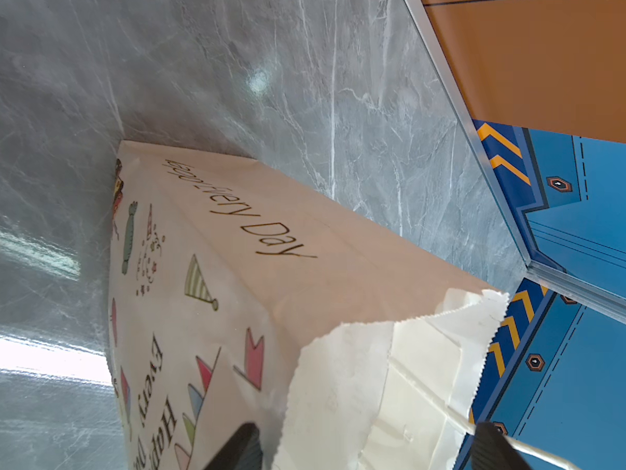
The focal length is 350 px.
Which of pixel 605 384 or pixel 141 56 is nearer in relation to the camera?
pixel 141 56

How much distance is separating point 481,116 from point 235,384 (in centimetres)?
56.2

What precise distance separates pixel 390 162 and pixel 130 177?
0.993 ft

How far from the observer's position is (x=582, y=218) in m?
0.585

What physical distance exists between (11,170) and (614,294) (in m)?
1.070

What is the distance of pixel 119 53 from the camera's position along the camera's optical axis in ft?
0.925

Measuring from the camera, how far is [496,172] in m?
0.649

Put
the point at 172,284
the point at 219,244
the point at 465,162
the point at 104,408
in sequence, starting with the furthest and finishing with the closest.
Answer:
the point at 465,162 → the point at 104,408 → the point at 172,284 → the point at 219,244

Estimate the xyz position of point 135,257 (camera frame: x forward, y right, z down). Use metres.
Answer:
(0.235, -0.106, 0.013)

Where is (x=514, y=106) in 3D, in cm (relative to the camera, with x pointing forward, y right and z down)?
(46.7, 29.1, -17.5)

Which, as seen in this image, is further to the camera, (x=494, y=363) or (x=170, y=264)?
(x=494, y=363)

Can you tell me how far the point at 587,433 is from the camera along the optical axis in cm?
71.3

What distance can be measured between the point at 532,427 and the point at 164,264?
965mm

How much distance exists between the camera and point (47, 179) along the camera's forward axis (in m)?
0.284

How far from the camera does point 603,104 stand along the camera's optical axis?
36.2 cm

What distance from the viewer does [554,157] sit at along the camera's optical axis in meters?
0.499

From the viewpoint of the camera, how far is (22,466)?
0.336m

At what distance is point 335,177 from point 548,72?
0.282 metres

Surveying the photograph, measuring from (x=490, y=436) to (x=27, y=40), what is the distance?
0.326 m

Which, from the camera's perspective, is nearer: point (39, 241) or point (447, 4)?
point (39, 241)

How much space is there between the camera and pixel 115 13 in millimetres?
274

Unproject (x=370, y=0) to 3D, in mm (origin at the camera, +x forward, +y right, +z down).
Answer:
(373, 64, -234)

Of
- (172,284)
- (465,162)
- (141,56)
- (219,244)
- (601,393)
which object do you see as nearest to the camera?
(219,244)
